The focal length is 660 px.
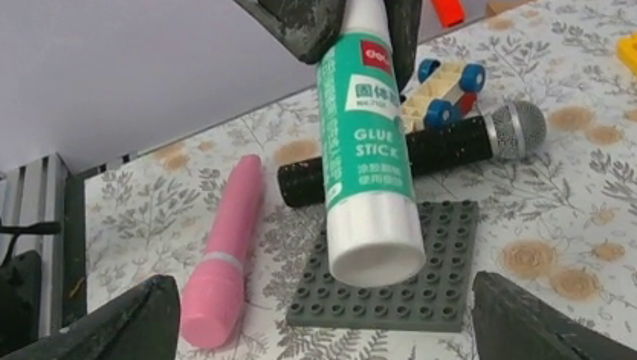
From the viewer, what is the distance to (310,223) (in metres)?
0.58

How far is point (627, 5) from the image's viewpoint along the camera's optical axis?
74.0 cm

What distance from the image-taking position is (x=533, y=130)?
54.1cm

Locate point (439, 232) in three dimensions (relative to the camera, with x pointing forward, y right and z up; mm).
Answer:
(511, 94, -41)

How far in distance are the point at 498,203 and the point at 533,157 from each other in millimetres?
64

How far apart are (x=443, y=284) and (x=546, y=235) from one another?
0.09 m

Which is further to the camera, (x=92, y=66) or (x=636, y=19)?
(x=92, y=66)

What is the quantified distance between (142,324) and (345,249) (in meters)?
0.04

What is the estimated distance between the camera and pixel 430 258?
0.49 meters

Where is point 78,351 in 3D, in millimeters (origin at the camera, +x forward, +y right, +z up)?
(96, -35, -25)

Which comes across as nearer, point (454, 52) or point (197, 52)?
point (454, 52)

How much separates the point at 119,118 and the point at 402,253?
755 millimetres

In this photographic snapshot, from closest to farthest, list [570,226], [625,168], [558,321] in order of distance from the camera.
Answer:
[558,321] < [570,226] < [625,168]

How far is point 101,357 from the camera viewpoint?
0.10m

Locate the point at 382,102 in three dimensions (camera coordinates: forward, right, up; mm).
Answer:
(151, 15, 17)

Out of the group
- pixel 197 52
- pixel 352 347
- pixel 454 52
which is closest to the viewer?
pixel 352 347

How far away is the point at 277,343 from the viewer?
477mm

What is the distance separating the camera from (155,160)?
743 millimetres

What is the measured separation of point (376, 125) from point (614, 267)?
0.36 m

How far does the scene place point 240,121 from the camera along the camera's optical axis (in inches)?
30.11

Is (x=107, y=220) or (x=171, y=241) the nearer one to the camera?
(x=171, y=241)

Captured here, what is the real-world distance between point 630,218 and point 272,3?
0.39 metres

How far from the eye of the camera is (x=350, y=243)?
0.13 m
